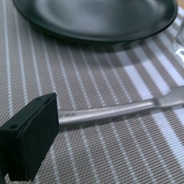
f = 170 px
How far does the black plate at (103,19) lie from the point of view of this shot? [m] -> 0.222 m
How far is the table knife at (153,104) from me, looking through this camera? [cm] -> 15.0 cm
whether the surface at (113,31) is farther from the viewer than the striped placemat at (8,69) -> Yes
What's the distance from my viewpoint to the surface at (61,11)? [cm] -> 22.9 cm
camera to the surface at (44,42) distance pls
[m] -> 0.201 m
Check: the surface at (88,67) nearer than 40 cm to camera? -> Yes
